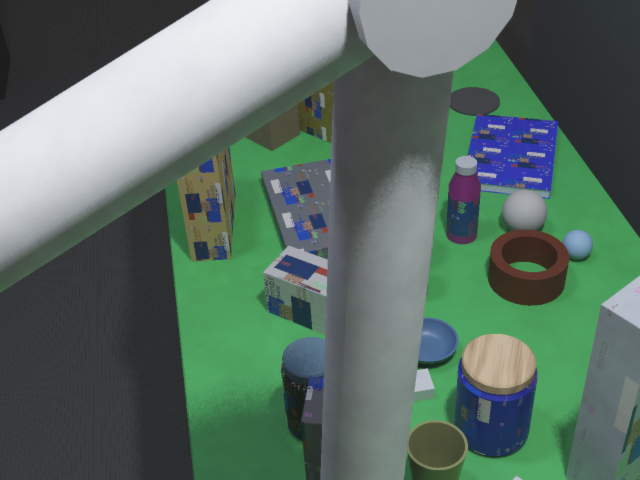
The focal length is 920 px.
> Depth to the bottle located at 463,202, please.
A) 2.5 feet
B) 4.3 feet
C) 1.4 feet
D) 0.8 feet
B)
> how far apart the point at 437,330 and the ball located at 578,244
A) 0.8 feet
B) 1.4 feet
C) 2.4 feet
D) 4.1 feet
A)
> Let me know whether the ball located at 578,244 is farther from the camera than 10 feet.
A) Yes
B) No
B)
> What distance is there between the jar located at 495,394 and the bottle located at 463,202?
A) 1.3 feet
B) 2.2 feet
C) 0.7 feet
A)
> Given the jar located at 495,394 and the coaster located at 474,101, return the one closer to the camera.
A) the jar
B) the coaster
A)
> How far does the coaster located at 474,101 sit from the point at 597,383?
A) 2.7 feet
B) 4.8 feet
A)
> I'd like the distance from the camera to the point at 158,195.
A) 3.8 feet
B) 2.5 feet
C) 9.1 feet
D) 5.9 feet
C)
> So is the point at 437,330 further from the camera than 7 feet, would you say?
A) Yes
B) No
B)
